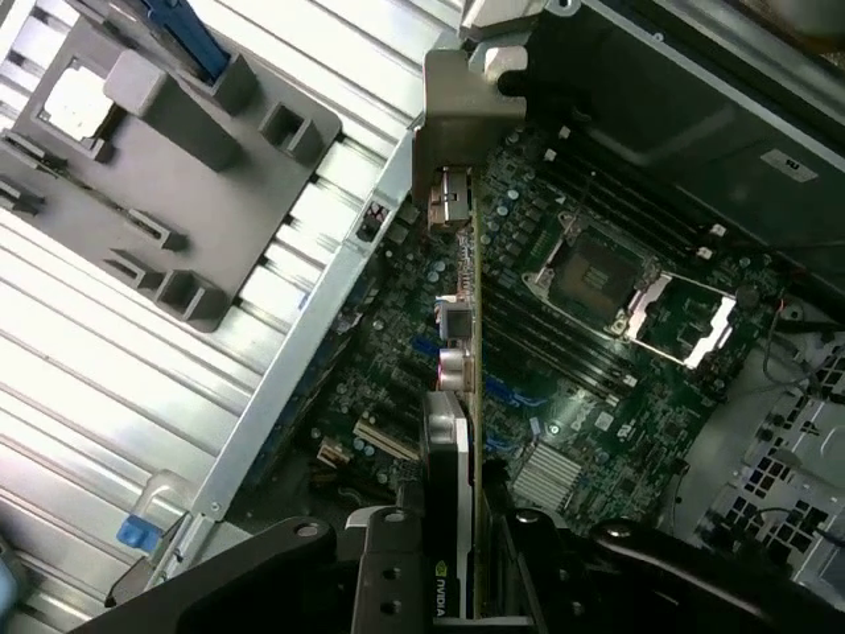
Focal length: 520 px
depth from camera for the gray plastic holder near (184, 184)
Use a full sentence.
The camera depth at the gray plastic holder near (184, 184) is 42.0 centimetres.

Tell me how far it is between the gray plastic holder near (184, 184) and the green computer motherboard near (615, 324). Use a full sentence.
The distance from the gray plastic holder near (184, 184) to the green computer motherboard near (615, 324) is 36.7 centimetres.

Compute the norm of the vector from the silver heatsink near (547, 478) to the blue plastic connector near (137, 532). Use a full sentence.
The 3D distance between the silver heatsink near (547, 478) and the blue plastic connector near (137, 532) comes to 29.4 centimetres.

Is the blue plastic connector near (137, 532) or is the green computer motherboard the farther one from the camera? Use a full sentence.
Between the blue plastic connector near (137, 532) and the green computer motherboard, the object deeper in the scene is the green computer motherboard.

